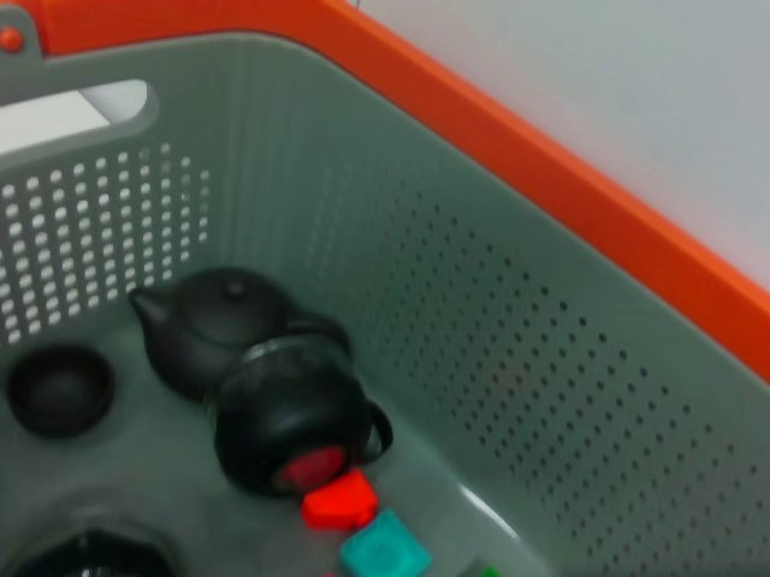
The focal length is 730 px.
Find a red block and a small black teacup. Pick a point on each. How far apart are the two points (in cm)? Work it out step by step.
Red block: pixel (338, 498), depth ≈ 36.0 cm
Small black teacup: pixel (60, 387), depth ≈ 36.1 cm
Offset in the image plane ≈ 14.7 cm
Depth offset = 36.1 − 36.0 = 0.1 cm
Straight-line distance = √(offset in the image plane² + depth offset²) = √(14.7² + 0.1²) = 14.7 cm
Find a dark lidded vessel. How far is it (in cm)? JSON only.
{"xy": [298, 421], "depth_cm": 31.7}
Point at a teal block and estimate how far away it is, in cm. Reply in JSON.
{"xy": [385, 552], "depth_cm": 35.5}
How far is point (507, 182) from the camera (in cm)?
29.7
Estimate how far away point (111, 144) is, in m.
0.319
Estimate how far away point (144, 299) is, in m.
0.372
